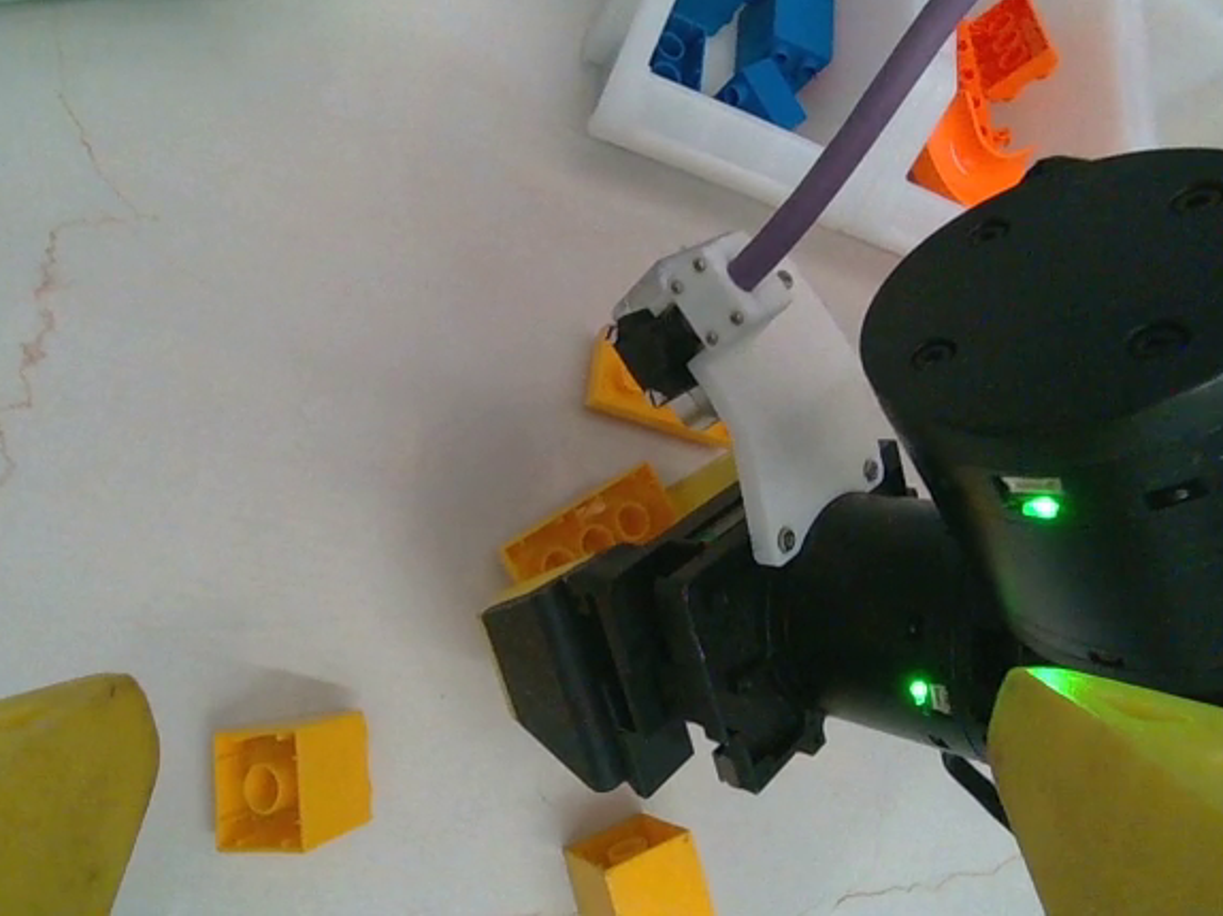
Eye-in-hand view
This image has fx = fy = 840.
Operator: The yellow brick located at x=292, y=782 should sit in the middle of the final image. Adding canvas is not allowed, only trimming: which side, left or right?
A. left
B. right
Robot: B
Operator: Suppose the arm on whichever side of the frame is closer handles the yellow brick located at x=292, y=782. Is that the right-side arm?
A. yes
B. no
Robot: B
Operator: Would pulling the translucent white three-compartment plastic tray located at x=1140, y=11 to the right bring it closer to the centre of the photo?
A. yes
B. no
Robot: B
